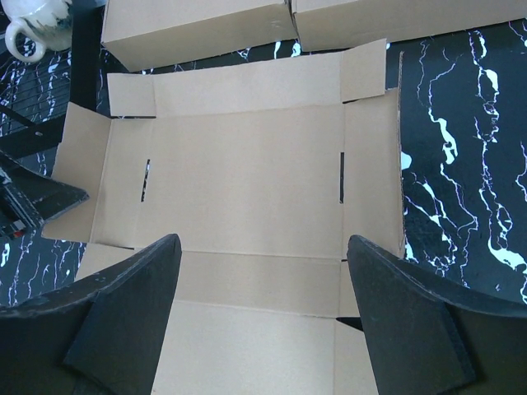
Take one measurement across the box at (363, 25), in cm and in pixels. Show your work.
Physical span ≈ 21.2 cm
Opposite edges: (296, 25), (487, 25)
Span in the image = 487 - 296 = 191 px
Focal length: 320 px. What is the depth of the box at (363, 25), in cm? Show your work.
Depth = focal length * physical span / span in the image = 320 * 21.2 / 191 = 35.5 cm
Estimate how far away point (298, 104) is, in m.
0.396
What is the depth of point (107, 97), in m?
0.488
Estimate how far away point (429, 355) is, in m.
0.076
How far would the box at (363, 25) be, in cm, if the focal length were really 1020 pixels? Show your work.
Depth = focal length * physical span / span in the image = 1020 * 21.2 / 191 = 113.2 cm
